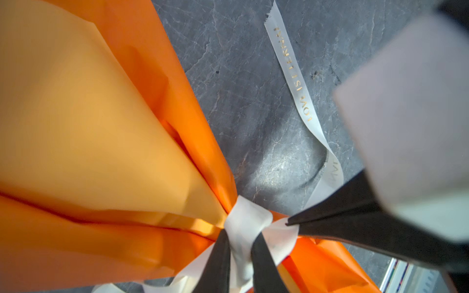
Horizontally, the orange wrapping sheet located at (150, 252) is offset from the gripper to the left.
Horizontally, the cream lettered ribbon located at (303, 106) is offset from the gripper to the right.
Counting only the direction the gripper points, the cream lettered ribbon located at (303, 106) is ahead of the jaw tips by 14 centimetres.
